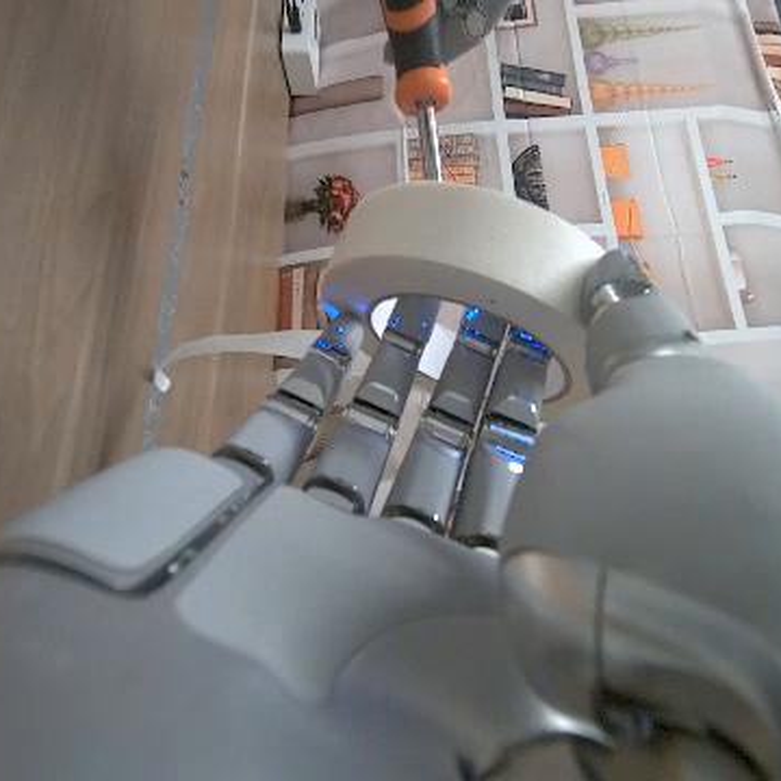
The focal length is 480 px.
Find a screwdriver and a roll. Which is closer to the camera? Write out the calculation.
Screwdriver: pixel (426, 79), depth ≈ 25.6 cm
Roll: pixel (465, 239), depth ≈ 12.2 cm
Comparison: 12.2 < 25.6
Closer to the camera: roll
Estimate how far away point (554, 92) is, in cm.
77.3
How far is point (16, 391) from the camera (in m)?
0.225
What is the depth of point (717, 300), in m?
0.681
